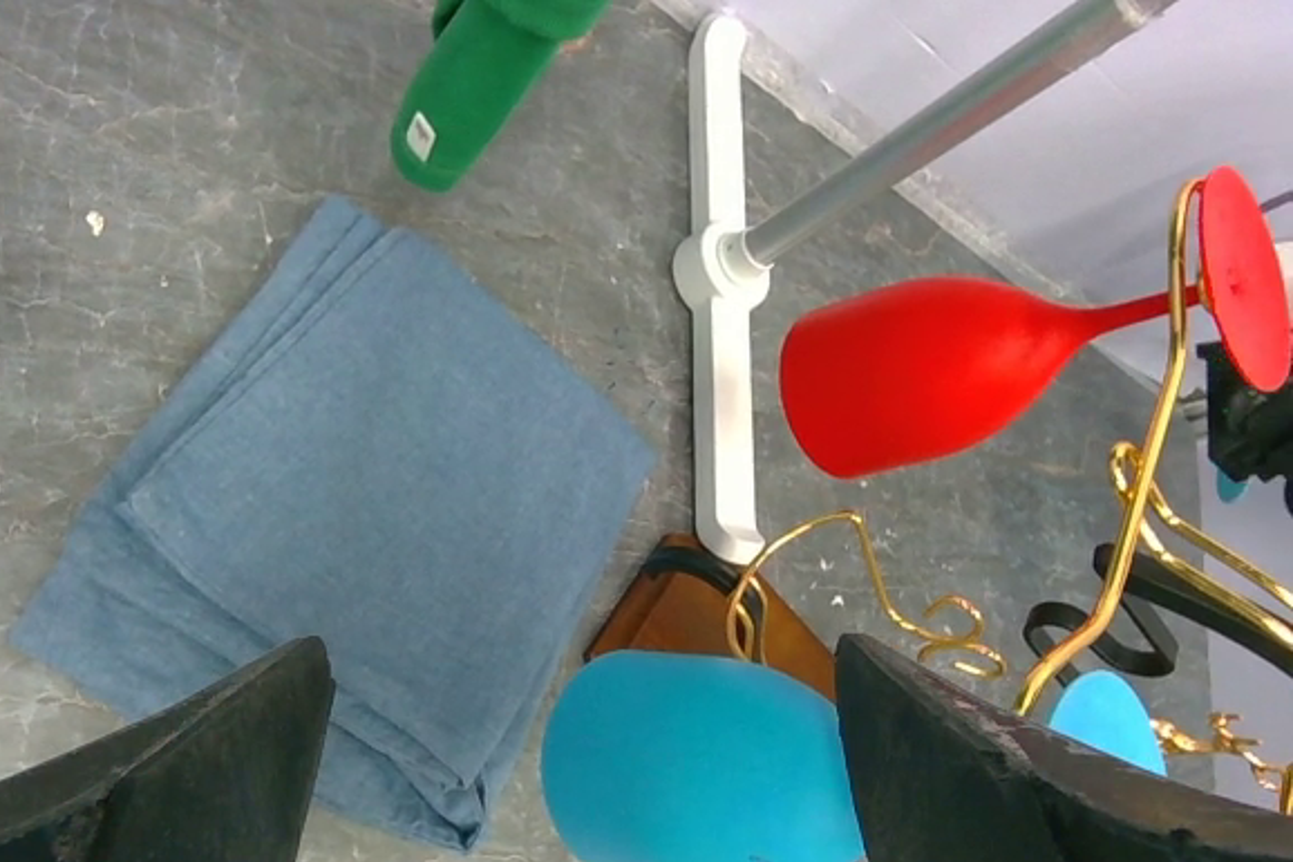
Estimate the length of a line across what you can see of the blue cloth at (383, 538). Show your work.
Actual size ≈ 20.4 cm
Edge pixels: (160, 412), (567, 643)
Size in the image = sqrt((567 - 160)^2 + (643 - 412)^2) = 468 px
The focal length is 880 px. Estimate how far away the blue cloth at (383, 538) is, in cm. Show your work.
Distance from the camera = focal length * actual size / size in the image = 880 * 20.4 / 468 = 38.4 cm
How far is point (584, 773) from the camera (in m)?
0.284
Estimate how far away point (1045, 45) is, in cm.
36.5
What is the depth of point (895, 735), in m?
0.118
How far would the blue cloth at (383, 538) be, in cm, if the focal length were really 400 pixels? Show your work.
Distance from the camera = focal length * actual size / size in the image = 400 * 20.4 / 468 = 17.4 cm
